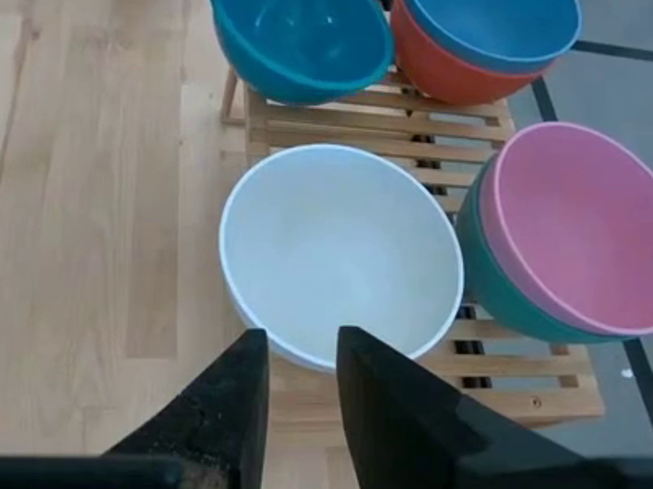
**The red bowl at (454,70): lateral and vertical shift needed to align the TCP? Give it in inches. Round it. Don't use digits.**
right six inches; up two inches

